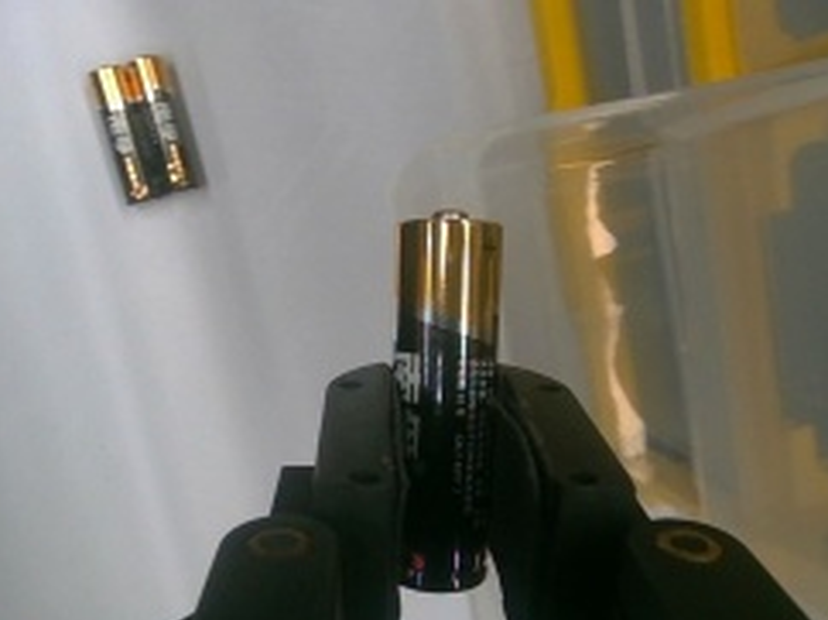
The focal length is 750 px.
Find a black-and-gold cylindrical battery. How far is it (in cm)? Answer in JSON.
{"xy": [446, 337], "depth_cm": 9.8}
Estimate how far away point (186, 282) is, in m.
0.301
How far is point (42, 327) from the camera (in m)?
0.297
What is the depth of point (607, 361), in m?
0.307
